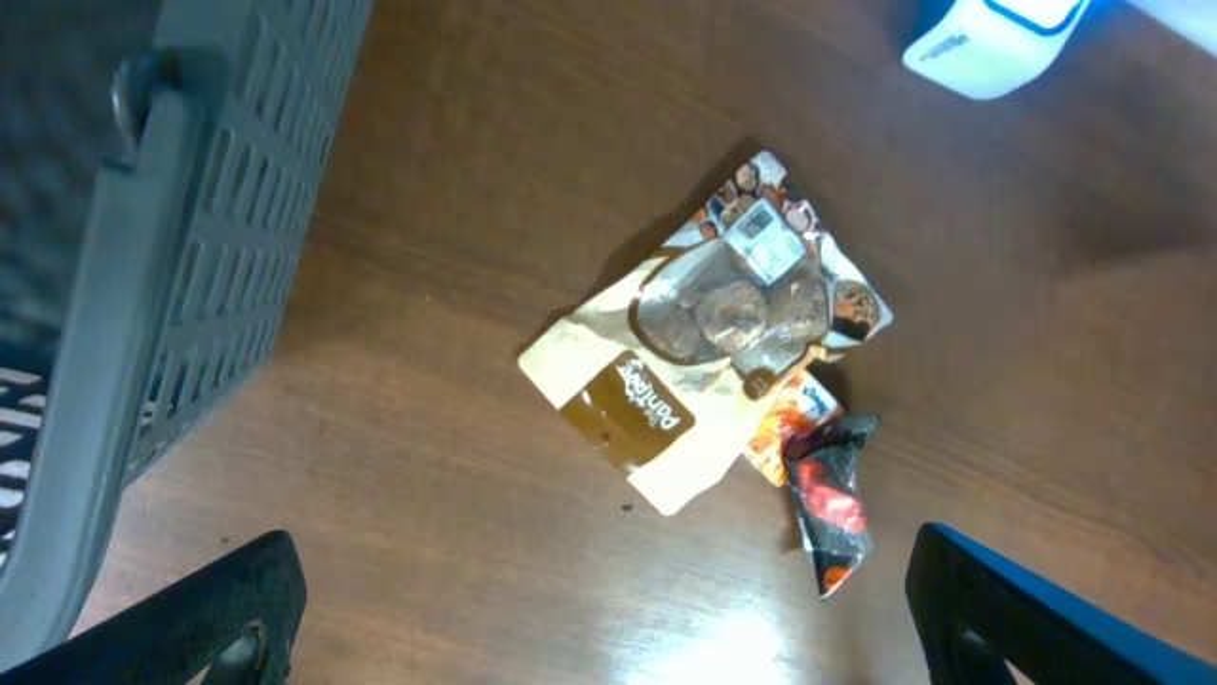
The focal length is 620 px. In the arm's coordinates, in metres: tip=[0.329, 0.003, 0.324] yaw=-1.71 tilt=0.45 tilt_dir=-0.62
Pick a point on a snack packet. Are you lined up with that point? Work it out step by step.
Snack packet: pixel (660, 368)
Going straight down, the gripper lands at: (505, 362)
Gap right in the picture ≈ 0.102 m
Gap up in the picture ≈ -0.003 m
Picture right, in the arm's axes = (cos(yaw), sin(yaw)) = (cos(-1.71), sin(-1.71)) = (-0.139, -0.990)
Picture up, in the arm's axes = (-sin(yaw), cos(yaw)) = (0.990, -0.139)
Move = gap right × picture right + gap up × picture up = 0.102 × (-0.139, -0.990) + (-0.003) × (0.990, -0.139) = (-0.017, -0.101) m
Goal = tip + move = (0.329, 0.003) + (-0.017, -0.101) = (0.312, -0.098) m
Distance to move = √((-0.017)² + (-0.101)²) = 0.102 m
Lined up (within 0.02 m)? 0.102 ≥ 0.02, so no
